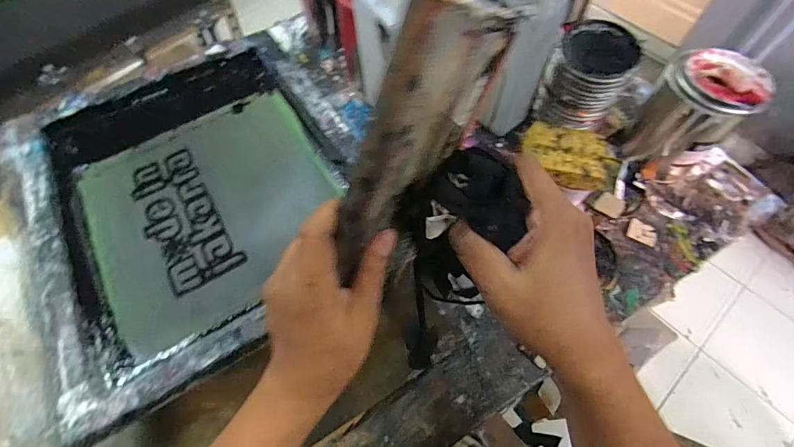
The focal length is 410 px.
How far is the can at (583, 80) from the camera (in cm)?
56.3
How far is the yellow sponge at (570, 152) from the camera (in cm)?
51.7
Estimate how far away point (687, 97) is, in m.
0.490
